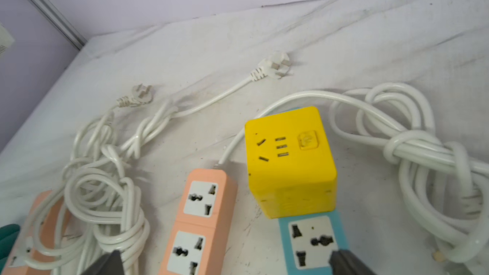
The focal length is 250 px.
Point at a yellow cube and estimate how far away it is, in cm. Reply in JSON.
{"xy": [291, 167], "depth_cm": 17.1}
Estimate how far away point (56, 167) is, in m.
0.45
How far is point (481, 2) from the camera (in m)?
0.28
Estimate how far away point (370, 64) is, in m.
0.30
